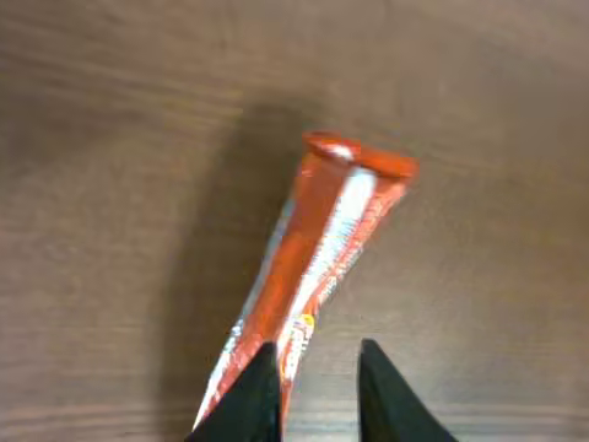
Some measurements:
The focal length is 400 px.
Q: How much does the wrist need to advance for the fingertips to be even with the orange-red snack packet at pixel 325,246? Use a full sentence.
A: The axial distance from the jaws to the orange-red snack packet at pixel 325,246 is 0.098 m.
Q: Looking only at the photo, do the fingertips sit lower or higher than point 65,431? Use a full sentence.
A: In the photo, the fingertips appear higher than point 65,431.
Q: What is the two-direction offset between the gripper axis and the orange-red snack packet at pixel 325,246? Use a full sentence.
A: It's 0.002 m right and 0.024 m down in the gripper's frame.
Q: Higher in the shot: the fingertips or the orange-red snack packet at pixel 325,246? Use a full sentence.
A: The orange-red snack packet at pixel 325,246 is higher in the shot.
